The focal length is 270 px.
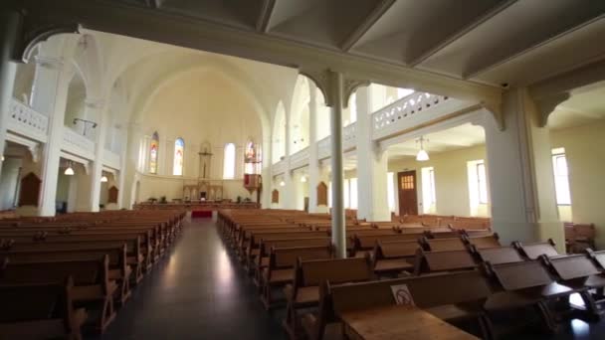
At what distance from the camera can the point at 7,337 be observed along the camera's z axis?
1.83 meters

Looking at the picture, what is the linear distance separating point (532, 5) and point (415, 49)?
4.25ft

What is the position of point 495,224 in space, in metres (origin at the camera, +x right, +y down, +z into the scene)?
(3.69, 1.04, 5.12)

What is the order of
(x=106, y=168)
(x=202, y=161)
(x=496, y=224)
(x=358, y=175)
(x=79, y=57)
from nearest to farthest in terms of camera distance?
(x=496, y=224), (x=358, y=175), (x=79, y=57), (x=106, y=168), (x=202, y=161)

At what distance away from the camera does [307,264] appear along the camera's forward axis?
244cm

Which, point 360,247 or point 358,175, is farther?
point 358,175

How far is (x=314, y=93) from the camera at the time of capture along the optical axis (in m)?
11.9

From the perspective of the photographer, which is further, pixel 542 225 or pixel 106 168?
pixel 106 168

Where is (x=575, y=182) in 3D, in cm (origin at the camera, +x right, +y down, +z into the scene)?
(706, 32, 691)

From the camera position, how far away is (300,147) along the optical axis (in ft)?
54.4

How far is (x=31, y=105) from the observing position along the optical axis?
8156mm

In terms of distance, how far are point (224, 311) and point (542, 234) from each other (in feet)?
16.9

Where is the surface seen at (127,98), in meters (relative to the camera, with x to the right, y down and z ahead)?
(-10.39, -4.23, 15.90)

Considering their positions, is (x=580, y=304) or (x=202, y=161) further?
(x=202, y=161)

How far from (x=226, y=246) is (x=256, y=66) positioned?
1293cm

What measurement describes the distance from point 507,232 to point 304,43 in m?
4.86

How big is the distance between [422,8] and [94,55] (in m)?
13.1

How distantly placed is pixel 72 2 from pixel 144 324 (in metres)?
3.46

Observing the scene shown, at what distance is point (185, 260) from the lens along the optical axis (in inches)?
218

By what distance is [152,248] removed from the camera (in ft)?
17.5

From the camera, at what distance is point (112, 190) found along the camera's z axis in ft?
49.6

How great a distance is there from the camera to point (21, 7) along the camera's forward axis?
274 cm

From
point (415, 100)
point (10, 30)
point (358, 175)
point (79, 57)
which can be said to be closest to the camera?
point (10, 30)
